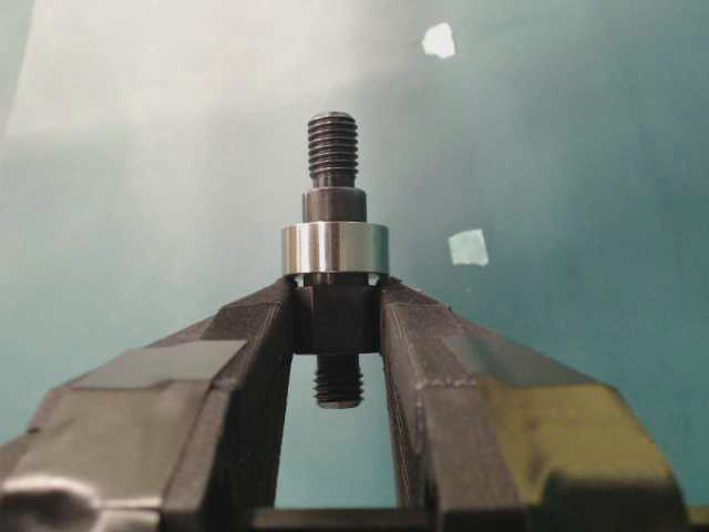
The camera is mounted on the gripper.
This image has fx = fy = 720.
Work out how far the shaft at <334, 145> is from the spot at <690, 390>. Measure in centimeters.

14.2 cm

Checking: how far is the spot at <67, 339> from the spot at <248, 171>? Measure in centimeters.

8.3 cm

How far does the spot at <123, 224> sit from the washer at <334, 249>? Measure in centimeters.

12.8 cm

Depth reading at the spot at <170, 248>? Measure in centimeters.

24.5 cm

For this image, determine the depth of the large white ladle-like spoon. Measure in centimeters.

I can't see the large white ladle-like spoon here.

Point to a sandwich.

I can't spot any sandwich.

